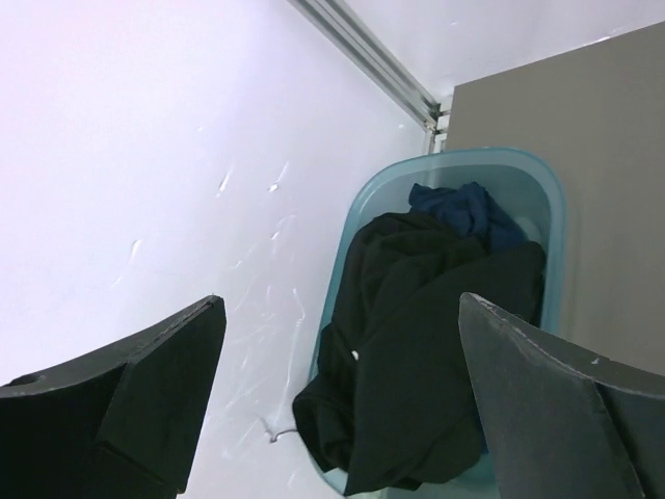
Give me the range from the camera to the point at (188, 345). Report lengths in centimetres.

11.4

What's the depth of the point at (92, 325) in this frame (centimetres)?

31.4

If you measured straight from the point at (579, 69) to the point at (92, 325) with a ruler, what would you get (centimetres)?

54.4

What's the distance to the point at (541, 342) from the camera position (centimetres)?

9.4

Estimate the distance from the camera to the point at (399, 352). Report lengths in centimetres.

35.9

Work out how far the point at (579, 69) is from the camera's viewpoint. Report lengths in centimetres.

44.5

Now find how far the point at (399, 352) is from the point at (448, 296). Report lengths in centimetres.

6.6

